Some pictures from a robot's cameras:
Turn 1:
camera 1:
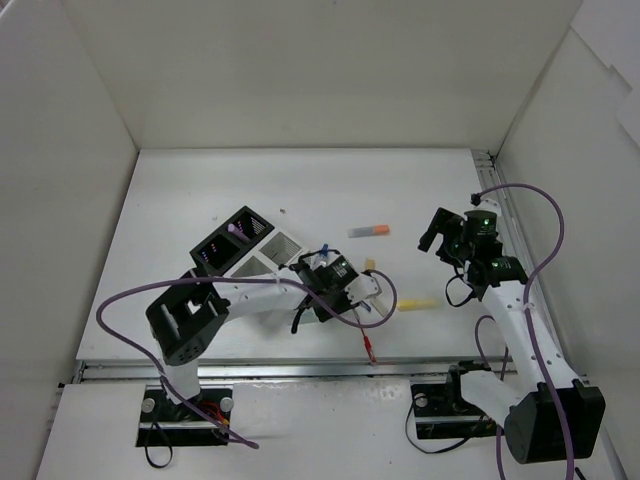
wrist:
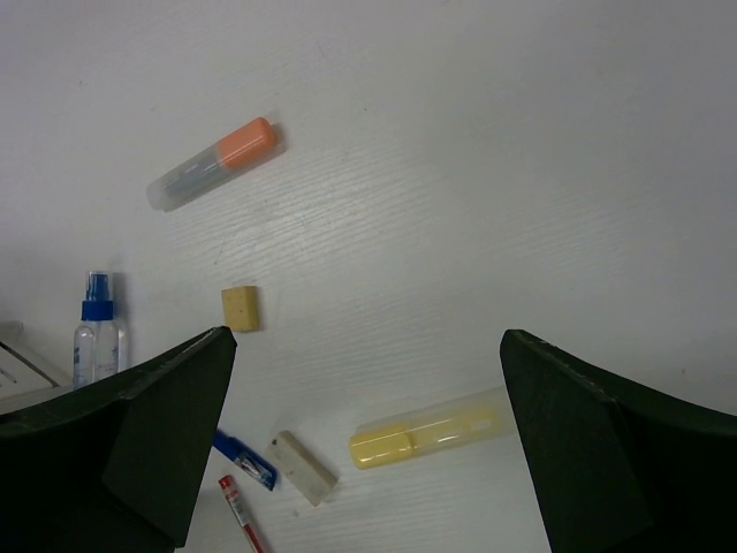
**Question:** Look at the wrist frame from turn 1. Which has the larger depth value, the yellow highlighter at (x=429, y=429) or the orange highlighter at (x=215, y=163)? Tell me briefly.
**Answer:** The orange highlighter is more distant.

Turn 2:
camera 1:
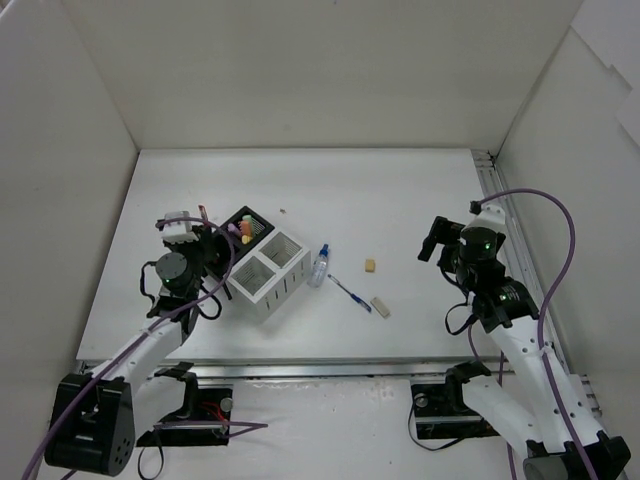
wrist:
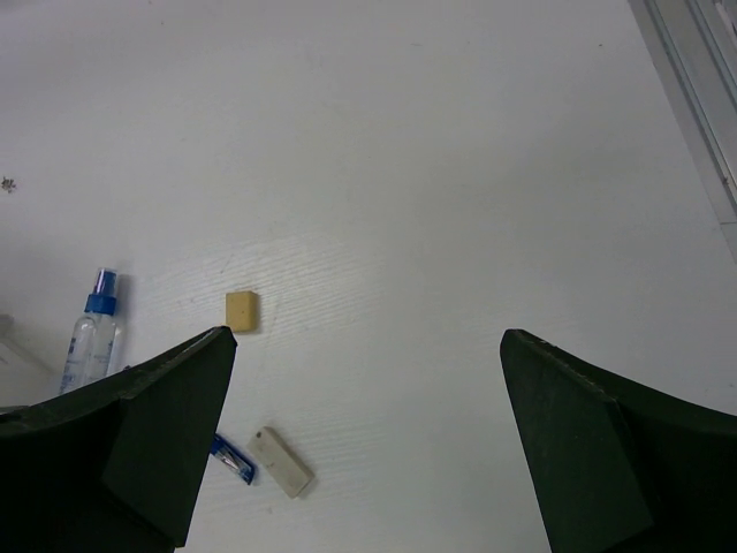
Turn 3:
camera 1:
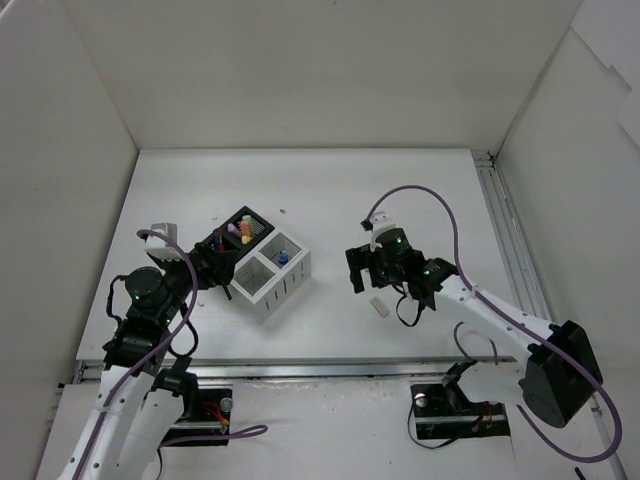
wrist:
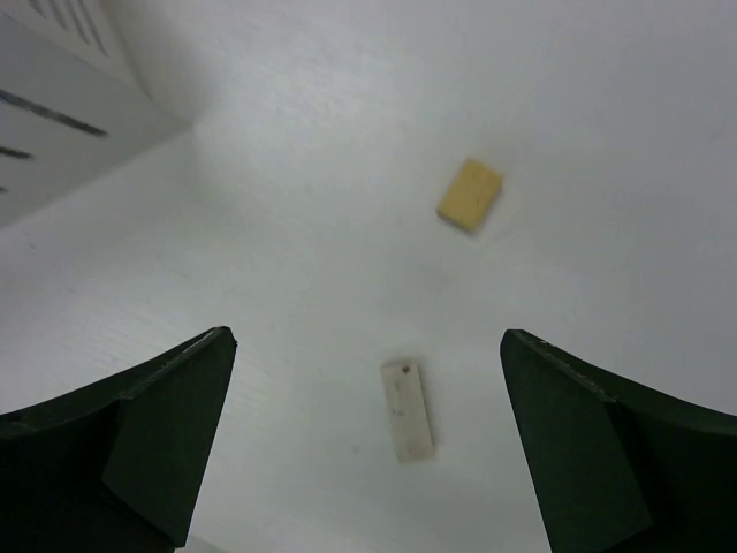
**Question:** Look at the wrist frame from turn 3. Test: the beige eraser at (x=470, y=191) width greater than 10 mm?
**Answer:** Yes.

